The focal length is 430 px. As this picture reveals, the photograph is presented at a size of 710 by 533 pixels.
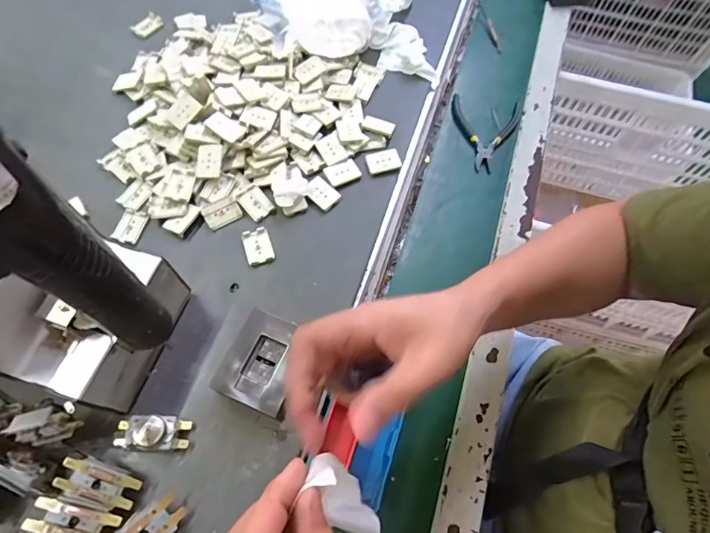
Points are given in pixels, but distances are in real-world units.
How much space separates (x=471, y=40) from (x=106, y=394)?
657 mm

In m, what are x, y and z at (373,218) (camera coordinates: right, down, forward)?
(0.020, -0.053, 0.482)

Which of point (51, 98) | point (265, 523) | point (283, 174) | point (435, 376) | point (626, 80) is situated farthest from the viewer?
point (626, 80)

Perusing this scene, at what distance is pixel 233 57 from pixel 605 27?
1.285 metres

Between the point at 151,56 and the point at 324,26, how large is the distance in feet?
0.745

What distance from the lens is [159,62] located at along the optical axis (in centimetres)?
53.8

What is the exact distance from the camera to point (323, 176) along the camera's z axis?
0.492 m

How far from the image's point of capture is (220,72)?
0.532 m

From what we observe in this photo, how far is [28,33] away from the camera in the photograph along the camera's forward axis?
0.603m

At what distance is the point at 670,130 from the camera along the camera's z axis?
2.846 feet

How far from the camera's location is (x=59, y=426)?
0.339m

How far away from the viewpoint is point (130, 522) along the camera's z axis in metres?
0.331

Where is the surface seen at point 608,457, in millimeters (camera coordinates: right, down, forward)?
(203, 153, 346)

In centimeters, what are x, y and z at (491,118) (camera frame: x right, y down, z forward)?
(18.1, -19.7, 57.9)

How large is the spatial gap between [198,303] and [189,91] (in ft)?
0.803

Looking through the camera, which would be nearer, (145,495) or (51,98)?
(145,495)

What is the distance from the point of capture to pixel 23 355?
0.320 metres

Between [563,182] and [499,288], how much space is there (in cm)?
87.5

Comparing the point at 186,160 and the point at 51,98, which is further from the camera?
the point at 51,98

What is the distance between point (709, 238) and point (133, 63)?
25.16 inches

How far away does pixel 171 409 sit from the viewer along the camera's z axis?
15.19 inches

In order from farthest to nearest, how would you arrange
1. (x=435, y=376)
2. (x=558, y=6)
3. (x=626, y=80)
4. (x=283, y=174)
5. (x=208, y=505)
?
(x=626, y=80), (x=558, y=6), (x=283, y=174), (x=208, y=505), (x=435, y=376)

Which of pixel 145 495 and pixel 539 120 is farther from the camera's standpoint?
pixel 539 120
